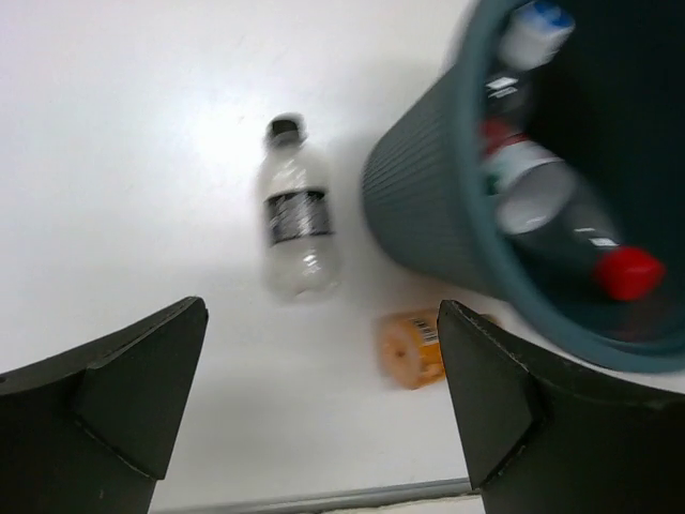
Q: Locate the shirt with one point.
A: not found
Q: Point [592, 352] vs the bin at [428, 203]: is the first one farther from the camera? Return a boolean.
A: false
